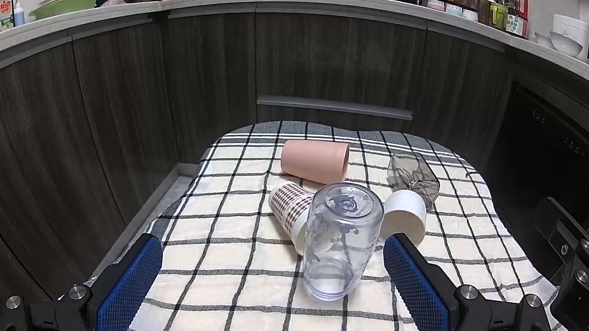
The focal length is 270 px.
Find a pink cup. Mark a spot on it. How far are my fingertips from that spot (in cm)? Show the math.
Where the fingertips would meet: pixel (272, 229), depth ≈ 13.1 cm
Pink cup: pixel (318, 161), depth ≈ 42.3 cm
Ahead = object depth - fingertip depth = 42.3 - 13.1 = 29.2 cm
Right of the fingertips ≈ 7.3 cm
Down from the fingertips ≈ -3.2 cm
Total distance = sqrt(ahead^2 + right^2 + down^2) = sqrt(29.2^2 + 7.3^2 + (-3.2)^2) = 30.3 cm
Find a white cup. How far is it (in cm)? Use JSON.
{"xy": [403, 209], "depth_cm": 30.2}
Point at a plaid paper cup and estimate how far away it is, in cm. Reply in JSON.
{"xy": [289, 201], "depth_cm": 33.6}
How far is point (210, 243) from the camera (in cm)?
33.9
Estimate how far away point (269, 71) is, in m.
0.931
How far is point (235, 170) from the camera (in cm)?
48.8
